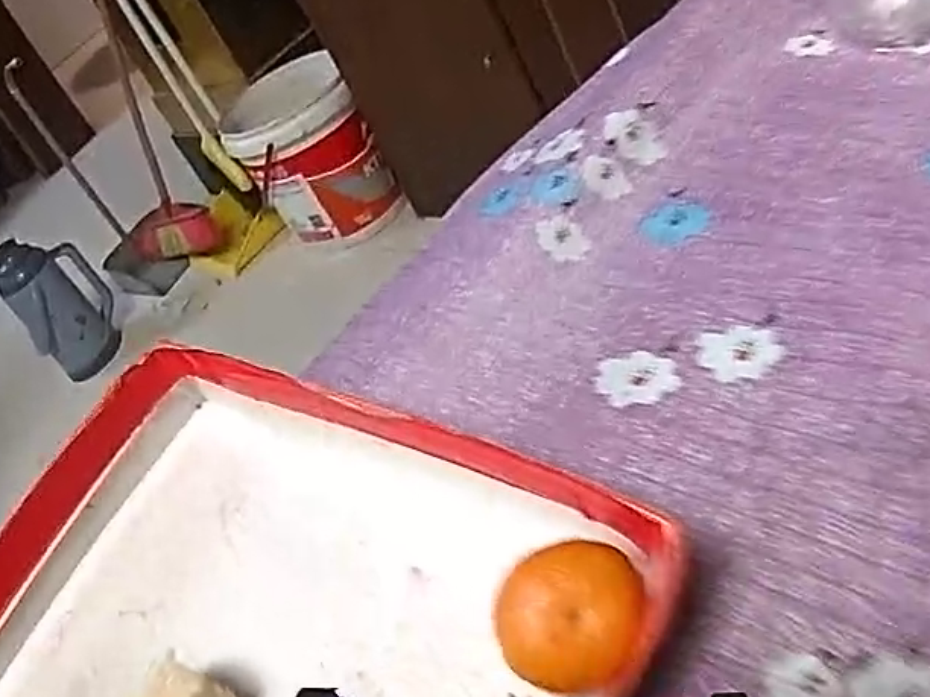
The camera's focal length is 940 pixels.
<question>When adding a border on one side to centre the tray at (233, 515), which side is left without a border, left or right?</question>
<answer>right</answer>
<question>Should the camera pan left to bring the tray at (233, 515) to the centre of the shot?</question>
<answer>yes</answer>
